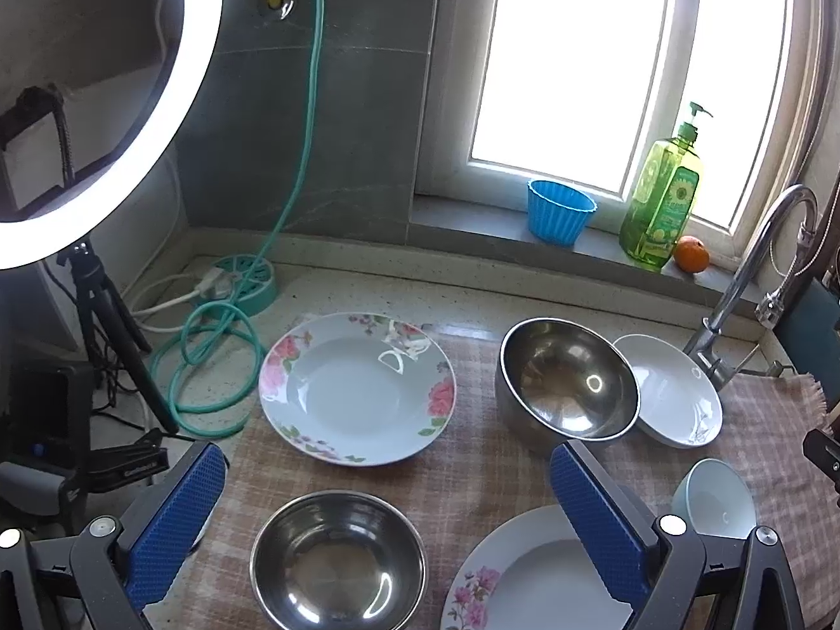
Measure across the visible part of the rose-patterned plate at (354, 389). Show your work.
Real span ≈ 17.6 cm
Edge pixels: (259, 390), (455, 390)
Span in the image = 455 − 259 = 196 px
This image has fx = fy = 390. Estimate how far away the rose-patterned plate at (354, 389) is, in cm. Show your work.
Depth = focal length × real span / span in the image = 390 × 17.6 / 196 = 35.0 cm
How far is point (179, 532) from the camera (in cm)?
7.7
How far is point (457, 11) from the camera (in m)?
0.413
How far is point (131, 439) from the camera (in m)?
0.332
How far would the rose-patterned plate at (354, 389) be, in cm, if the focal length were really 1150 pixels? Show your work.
Depth = focal length × real span / span in the image = 1150 × 17.6 / 196 = 103.3 cm
